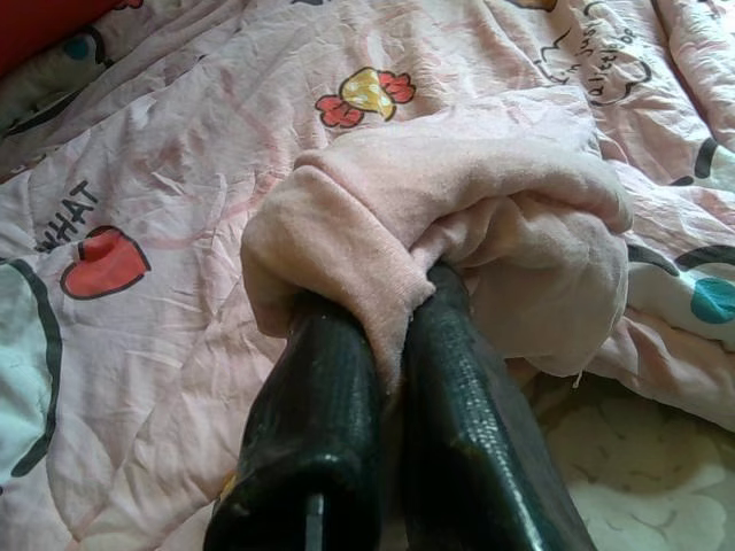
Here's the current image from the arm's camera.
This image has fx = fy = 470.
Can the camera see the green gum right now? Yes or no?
no
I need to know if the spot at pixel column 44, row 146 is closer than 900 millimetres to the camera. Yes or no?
yes
